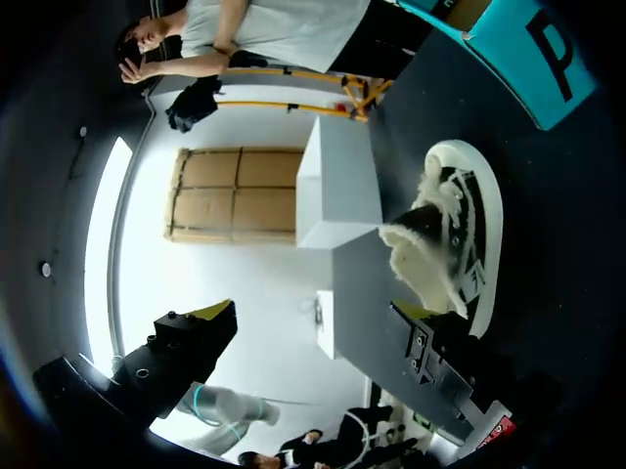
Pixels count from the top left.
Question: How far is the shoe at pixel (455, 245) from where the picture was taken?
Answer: Approximately 15.7 cm.

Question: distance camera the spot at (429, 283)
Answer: The depth is 21.5 cm.

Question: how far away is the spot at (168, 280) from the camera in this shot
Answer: 136.6 cm from the camera.

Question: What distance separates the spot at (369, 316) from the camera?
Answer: Close to 47.5 cm.

